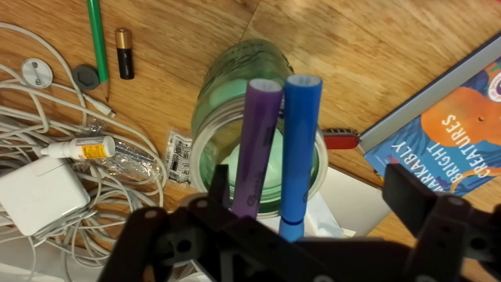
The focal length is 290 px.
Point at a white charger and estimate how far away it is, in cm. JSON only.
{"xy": [44, 194], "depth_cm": 32.5}
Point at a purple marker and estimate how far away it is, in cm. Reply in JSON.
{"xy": [263, 94], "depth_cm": 13.3}
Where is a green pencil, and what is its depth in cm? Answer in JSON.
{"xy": [105, 79], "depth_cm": 30.9}
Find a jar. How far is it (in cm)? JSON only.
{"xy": [253, 60], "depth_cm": 21.6}
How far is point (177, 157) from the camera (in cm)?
36.1
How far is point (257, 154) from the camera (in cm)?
15.0
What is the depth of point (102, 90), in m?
0.320
